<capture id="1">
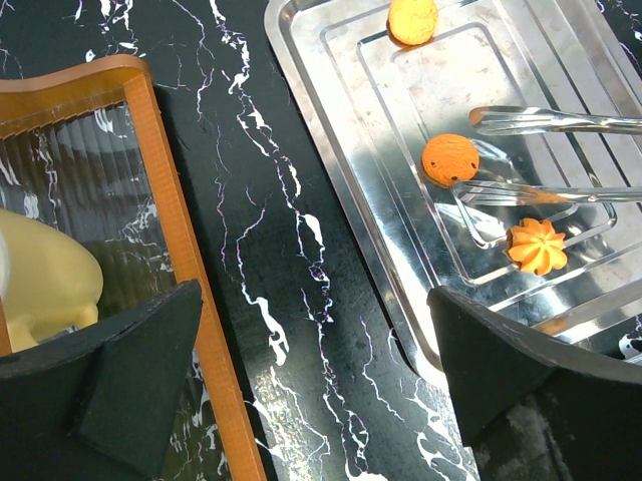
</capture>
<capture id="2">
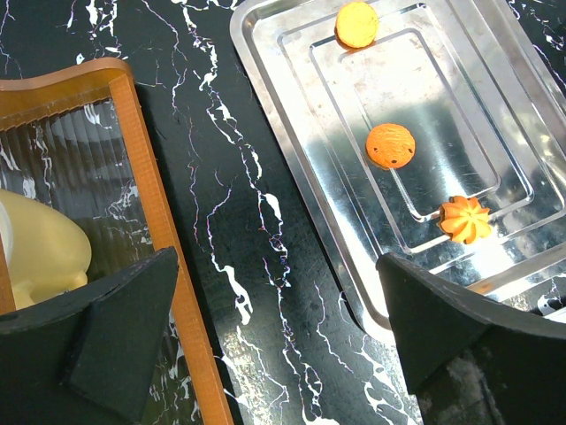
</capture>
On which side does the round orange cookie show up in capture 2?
Right
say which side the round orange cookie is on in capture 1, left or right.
Right
